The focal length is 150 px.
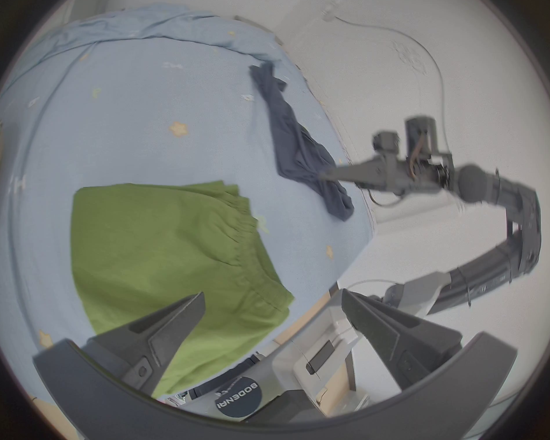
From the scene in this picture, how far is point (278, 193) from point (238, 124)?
18.8 centimetres

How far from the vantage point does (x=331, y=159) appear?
0.419 metres

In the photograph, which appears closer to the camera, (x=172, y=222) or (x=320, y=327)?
(x=172, y=222)

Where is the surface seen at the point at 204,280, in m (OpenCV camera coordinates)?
(-0.095, 0.081, 0.184)

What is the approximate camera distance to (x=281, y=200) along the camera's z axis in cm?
33.5

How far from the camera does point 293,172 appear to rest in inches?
14.07

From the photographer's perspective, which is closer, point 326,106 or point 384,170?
point 384,170

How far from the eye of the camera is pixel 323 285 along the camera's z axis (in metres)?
0.353

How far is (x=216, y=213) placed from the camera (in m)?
0.214

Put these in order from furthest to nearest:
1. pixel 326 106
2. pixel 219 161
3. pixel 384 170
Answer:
pixel 326 106
pixel 219 161
pixel 384 170

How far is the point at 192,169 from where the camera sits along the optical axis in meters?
0.228

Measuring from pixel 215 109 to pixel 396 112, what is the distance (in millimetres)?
744

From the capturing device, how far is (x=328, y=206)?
433 mm

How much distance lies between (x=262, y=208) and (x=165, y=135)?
230 millimetres

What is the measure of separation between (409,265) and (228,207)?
2.719 ft

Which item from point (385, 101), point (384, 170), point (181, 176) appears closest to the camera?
point (384, 170)

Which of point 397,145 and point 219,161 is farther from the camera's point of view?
point 219,161

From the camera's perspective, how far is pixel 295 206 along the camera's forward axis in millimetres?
358

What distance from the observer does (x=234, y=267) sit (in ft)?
0.700

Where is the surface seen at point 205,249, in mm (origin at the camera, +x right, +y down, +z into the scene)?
(-96, 40, 195)

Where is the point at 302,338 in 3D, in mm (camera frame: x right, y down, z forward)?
(60, 256, 269)

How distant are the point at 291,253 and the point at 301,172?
0.199m

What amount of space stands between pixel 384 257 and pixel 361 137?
24.07 inches
